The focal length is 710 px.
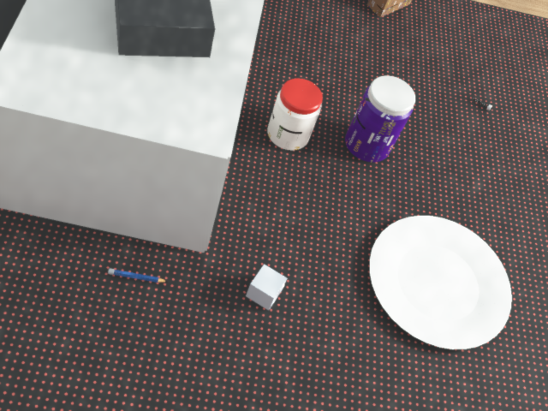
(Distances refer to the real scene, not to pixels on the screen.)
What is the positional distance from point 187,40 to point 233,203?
0.990ft

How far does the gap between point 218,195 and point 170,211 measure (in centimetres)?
8.4

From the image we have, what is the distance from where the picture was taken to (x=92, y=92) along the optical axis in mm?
916

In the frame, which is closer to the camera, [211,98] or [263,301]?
[211,98]

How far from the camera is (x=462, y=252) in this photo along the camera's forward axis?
1.19 meters

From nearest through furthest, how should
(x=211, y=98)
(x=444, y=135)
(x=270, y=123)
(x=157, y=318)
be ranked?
(x=211, y=98), (x=157, y=318), (x=270, y=123), (x=444, y=135)

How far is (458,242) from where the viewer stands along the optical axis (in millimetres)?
1197

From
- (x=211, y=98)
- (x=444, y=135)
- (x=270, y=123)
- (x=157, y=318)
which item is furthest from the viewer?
(x=444, y=135)

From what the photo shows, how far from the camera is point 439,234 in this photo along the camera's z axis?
1.20 metres

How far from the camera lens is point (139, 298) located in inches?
40.63

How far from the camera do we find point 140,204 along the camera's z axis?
1010 millimetres

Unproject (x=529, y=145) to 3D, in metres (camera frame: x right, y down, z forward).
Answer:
(0.499, -0.118, 1.379)

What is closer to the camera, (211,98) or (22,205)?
(211,98)

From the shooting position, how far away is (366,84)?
4.527 feet

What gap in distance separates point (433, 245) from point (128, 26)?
611 millimetres

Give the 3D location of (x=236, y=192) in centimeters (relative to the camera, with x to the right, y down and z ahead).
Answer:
(-6.2, -2.2, 117.3)

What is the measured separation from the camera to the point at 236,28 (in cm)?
103.9

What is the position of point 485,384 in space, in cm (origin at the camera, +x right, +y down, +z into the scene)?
(32.1, 27.2, 107.0)

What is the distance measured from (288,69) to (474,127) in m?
0.38

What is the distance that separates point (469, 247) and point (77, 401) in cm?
67.2

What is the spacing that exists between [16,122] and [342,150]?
58.7cm

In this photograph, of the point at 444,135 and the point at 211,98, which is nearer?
the point at 211,98

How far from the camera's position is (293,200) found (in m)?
1.19
